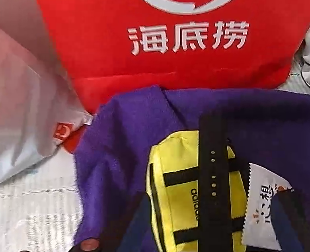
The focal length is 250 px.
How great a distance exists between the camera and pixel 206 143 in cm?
17.4

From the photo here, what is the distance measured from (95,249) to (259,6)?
0.19 meters

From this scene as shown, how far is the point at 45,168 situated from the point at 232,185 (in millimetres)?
182

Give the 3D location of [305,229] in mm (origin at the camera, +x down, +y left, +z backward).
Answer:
(38, -53, -71)

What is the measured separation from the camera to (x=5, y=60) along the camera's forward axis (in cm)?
17.3

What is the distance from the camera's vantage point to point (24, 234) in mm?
198

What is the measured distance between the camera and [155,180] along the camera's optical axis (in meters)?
0.19

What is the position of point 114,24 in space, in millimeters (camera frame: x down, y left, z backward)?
(-76, 34, -174)

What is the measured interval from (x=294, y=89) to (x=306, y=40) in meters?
0.07

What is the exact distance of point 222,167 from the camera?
0.16 m

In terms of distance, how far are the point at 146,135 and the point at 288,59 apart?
156 mm

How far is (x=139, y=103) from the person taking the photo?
0.724ft

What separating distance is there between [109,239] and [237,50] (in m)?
0.18

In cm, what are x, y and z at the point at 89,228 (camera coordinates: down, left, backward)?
(7.2, 5.1, -16.3)

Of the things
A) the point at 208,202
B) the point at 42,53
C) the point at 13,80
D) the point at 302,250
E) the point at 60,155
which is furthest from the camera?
the point at 60,155

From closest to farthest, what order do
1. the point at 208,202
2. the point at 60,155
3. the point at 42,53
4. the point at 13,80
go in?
the point at 208,202 → the point at 13,80 → the point at 42,53 → the point at 60,155

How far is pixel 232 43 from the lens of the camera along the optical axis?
0.19 metres

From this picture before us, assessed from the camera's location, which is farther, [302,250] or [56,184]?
[56,184]

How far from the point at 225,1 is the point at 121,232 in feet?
0.53

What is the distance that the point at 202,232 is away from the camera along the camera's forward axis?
0.445 ft

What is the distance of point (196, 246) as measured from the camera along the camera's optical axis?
0.16 m

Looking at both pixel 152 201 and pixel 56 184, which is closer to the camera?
pixel 152 201

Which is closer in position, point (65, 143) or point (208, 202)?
point (208, 202)
